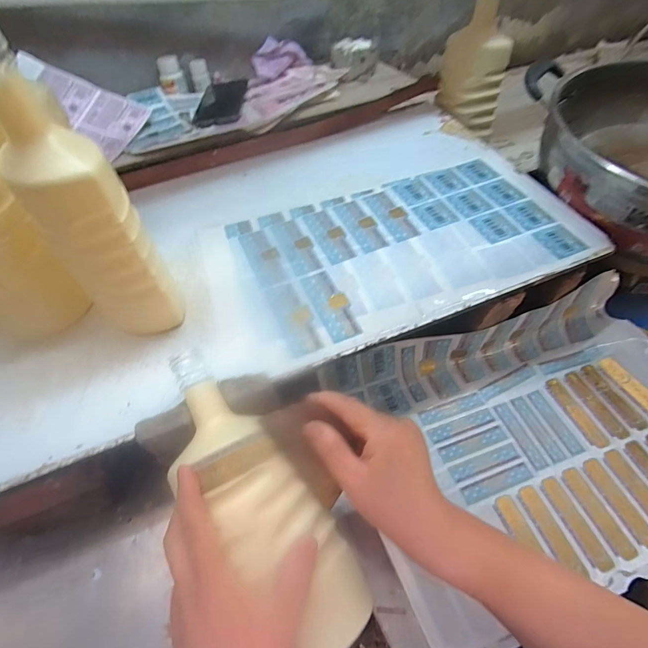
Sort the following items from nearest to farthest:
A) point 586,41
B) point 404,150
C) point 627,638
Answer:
1. point 627,638
2. point 404,150
3. point 586,41

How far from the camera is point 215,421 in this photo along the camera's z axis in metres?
0.30

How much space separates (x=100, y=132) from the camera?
0.59m

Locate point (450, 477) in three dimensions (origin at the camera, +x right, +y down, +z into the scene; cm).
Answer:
(14.1, 17.3, 41.9)

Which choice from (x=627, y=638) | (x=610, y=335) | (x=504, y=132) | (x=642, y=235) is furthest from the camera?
(x=504, y=132)

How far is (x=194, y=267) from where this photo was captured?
0.46 m

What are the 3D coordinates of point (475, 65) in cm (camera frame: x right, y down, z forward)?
(21.9, -37.4, 59.8)

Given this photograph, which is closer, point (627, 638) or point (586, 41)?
point (627, 638)

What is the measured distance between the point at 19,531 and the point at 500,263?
588mm

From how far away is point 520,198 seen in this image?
1.640 ft

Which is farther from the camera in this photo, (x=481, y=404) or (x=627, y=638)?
(x=481, y=404)

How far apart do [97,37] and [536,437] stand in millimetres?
876

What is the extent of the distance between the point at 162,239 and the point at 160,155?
0.559 feet

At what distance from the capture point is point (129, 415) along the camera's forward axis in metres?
0.34

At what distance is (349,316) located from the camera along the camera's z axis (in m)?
0.40

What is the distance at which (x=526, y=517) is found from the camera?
0.39m

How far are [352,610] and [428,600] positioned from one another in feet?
0.42

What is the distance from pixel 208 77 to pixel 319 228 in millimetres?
451

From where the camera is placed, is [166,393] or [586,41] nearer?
[166,393]

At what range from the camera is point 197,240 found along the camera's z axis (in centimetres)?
48.6

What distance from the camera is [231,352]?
375 millimetres

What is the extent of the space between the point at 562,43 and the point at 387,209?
89.4 centimetres

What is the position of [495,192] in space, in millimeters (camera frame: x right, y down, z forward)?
(217, -164, 509)
